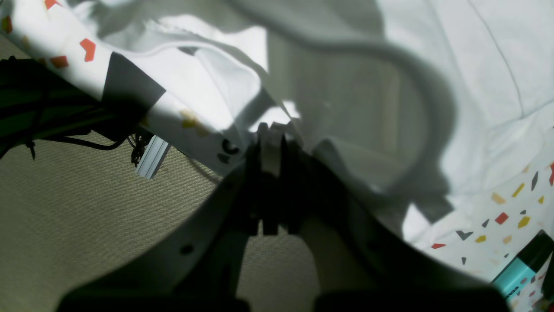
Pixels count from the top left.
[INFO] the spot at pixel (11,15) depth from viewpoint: 12.7 centimetres
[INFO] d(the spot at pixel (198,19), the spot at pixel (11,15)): 10.8 centimetres
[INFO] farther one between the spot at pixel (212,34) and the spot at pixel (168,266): the spot at pixel (212,34)
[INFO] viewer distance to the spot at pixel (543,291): 21.7 centimetres
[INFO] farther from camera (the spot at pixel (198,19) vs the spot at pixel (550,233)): the spot at pixel (550,233)
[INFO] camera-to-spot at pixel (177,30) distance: 11.7 centimetres
